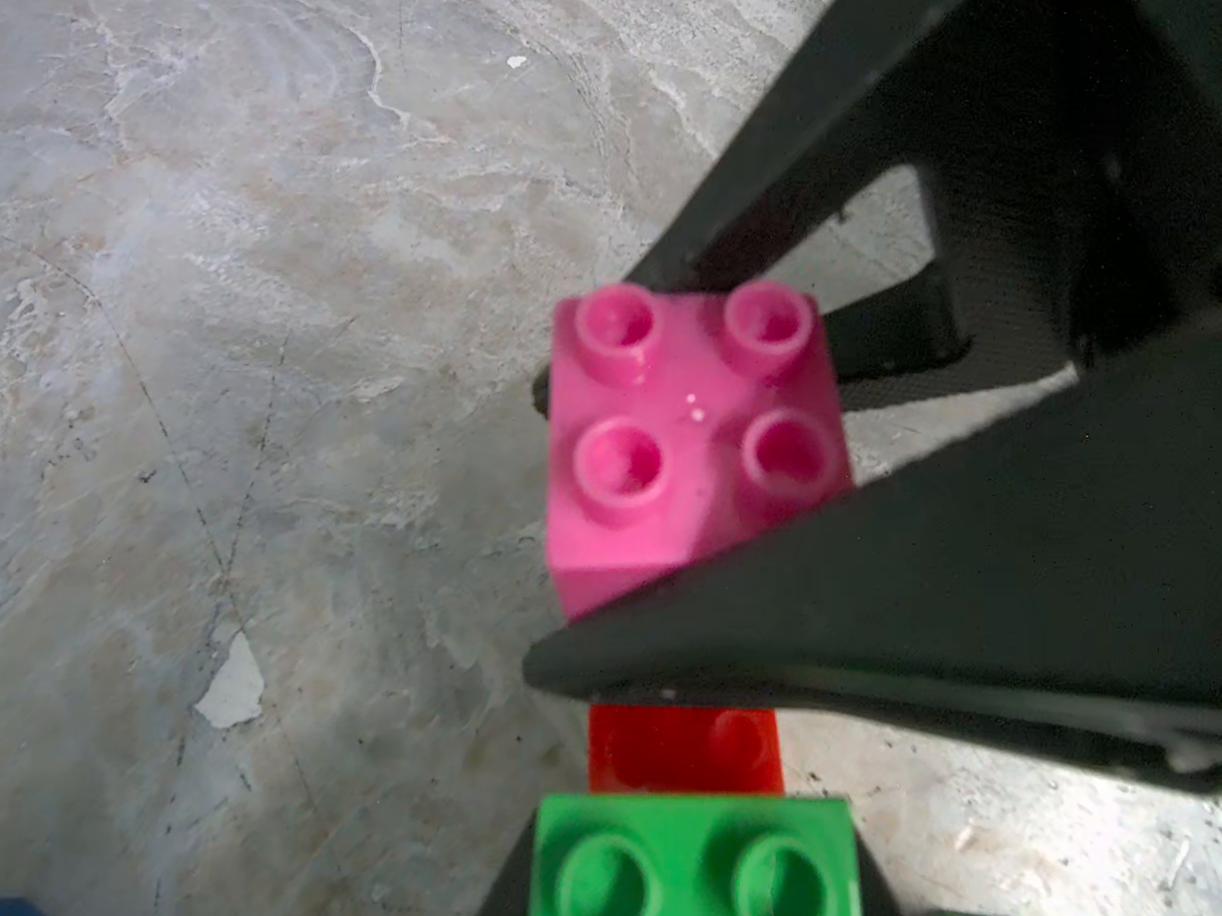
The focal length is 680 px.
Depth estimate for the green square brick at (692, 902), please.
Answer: 6 centimetres, roughly.
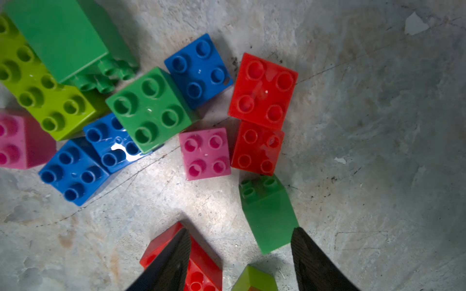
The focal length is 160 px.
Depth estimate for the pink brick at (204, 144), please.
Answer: 11 centimetres, roughly.
